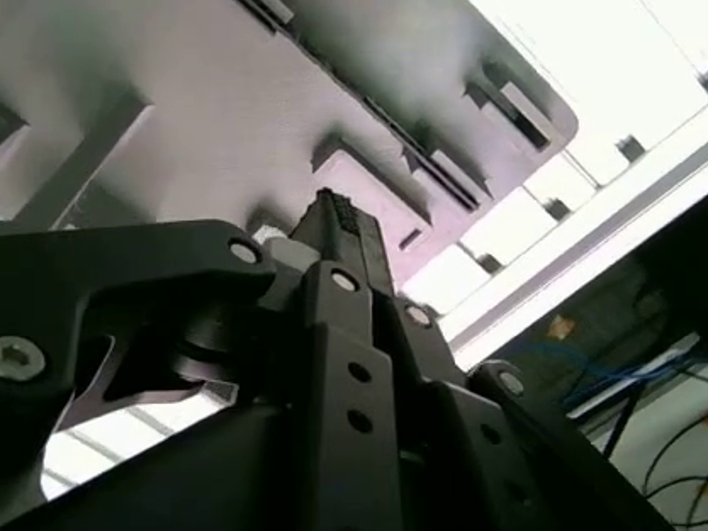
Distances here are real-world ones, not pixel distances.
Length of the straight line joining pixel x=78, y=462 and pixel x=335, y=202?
0.309 m.
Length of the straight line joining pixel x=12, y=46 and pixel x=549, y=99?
0.220 m.
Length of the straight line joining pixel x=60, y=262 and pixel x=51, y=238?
0.005 m.
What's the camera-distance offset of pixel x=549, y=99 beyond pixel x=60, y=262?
0.194 m.
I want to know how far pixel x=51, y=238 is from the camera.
0.093 m.
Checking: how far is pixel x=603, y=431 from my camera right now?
1.330 m.
